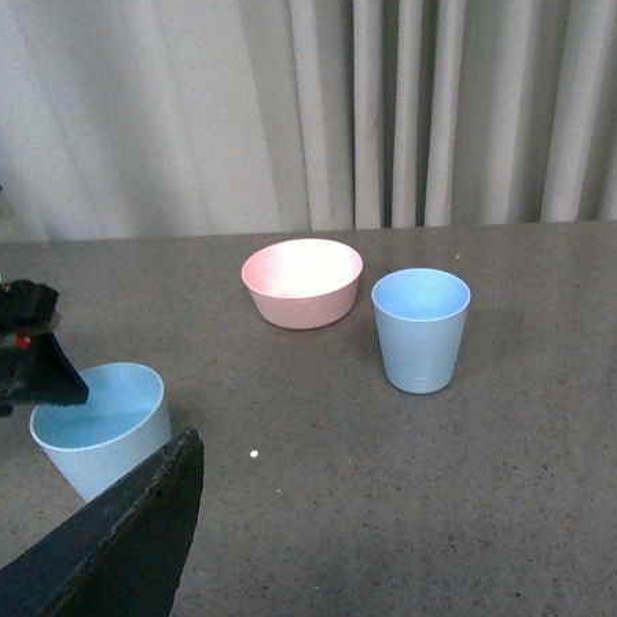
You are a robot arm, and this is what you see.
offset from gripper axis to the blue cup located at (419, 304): 2.2 cm right; 15.3 cm down
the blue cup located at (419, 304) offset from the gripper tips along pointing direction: 33.4 cm
